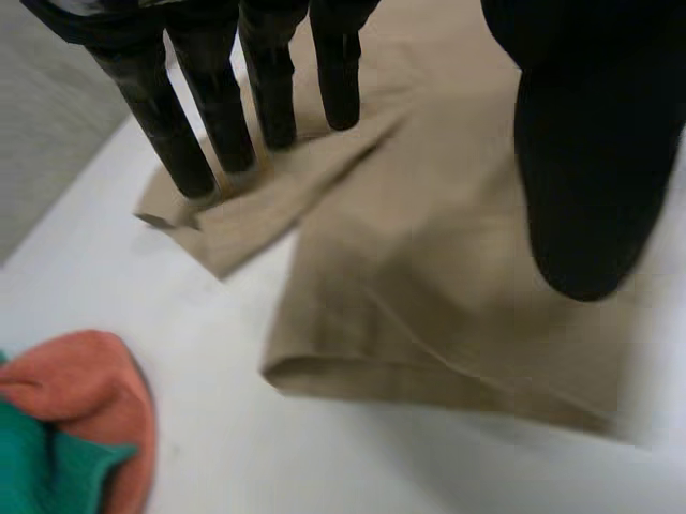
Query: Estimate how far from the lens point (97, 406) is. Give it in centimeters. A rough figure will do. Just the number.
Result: 31
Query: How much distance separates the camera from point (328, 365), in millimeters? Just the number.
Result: 251
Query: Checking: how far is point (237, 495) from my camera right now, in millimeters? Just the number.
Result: 234
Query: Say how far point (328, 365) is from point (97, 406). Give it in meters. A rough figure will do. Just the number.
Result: 0.19
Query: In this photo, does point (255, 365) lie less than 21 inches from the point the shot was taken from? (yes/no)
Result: Yes.
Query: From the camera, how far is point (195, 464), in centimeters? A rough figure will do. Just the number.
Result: 26
